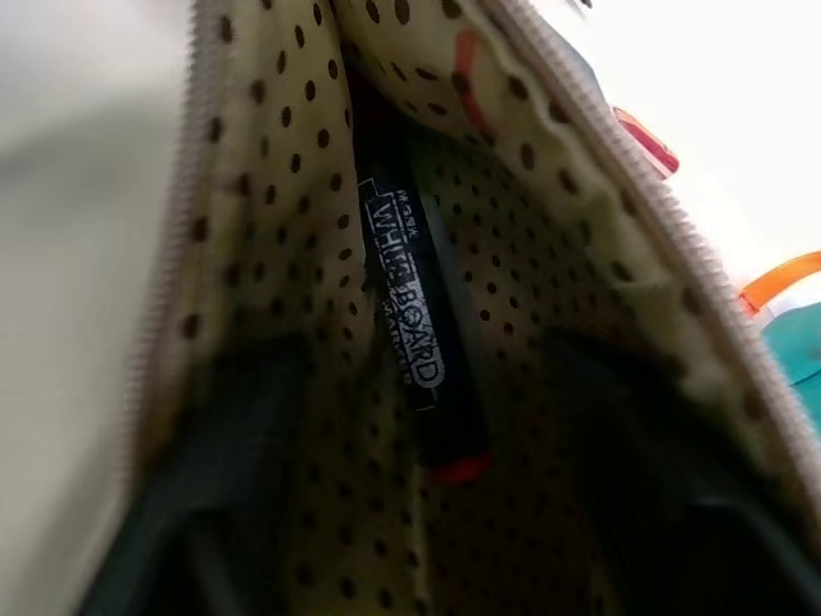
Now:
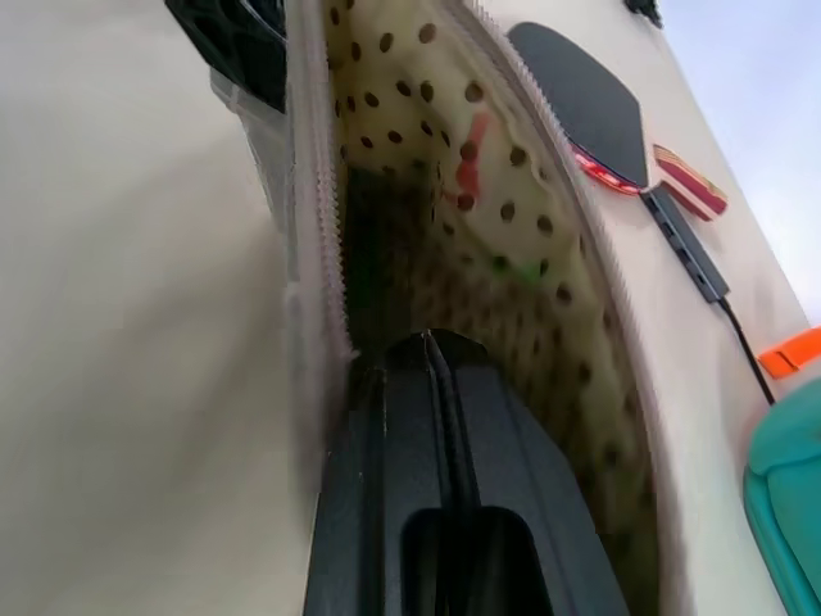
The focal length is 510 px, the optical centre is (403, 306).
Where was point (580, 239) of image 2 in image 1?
moved
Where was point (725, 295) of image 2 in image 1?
hidden
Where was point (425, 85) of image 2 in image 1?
moved
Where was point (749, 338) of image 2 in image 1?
hidden
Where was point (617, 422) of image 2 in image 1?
on the gripper
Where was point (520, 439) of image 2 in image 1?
on the gripper
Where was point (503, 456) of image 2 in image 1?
on the gripper
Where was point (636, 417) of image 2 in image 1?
on the gripper
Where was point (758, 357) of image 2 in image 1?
hidden
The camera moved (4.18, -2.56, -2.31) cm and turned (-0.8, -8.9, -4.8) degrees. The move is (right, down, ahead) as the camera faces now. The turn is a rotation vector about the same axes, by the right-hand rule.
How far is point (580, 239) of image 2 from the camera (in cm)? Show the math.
Same point in image 1: it moved, so can't triangulate
Depth ≈ 7.6 cm
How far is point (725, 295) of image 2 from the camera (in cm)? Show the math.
Same point in image 1: hidden, so can't triangulate
Depth ≈ 40.8 cm
